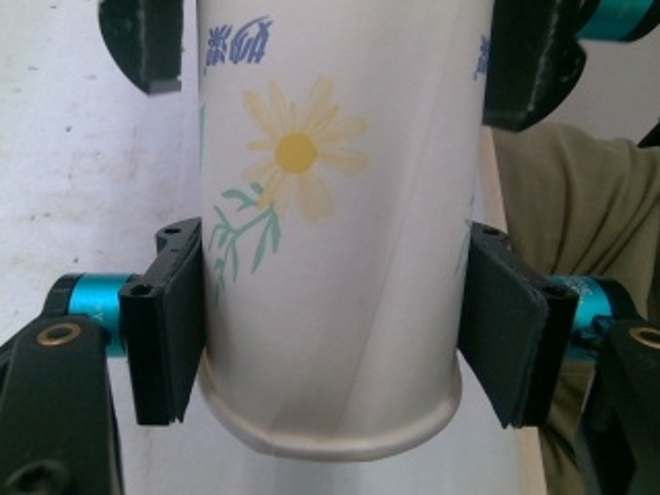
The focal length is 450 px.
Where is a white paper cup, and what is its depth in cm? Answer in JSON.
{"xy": [343, 79], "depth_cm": 6.7}
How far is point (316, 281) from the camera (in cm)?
7.5
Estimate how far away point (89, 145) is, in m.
0.216
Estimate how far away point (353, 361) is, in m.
0.078
